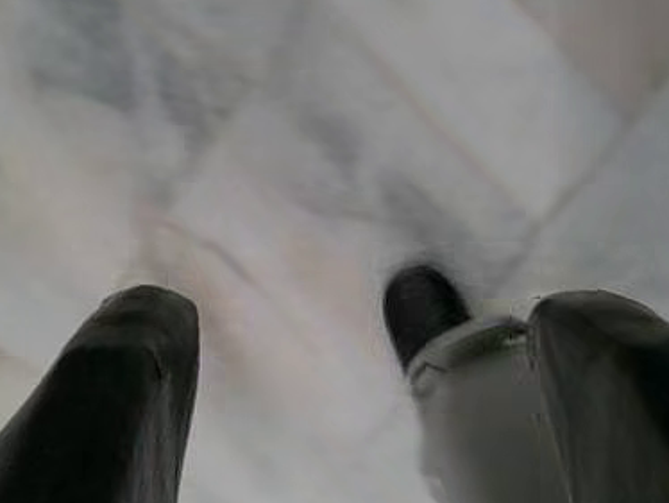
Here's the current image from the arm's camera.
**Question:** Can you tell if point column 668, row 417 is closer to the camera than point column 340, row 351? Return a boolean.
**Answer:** True

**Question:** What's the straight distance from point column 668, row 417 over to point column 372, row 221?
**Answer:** Roughly 58.7 centimeters

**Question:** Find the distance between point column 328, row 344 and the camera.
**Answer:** Roughly 65.9 centimeters

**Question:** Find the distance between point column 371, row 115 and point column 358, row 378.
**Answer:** Roughly 23.5 centimeters

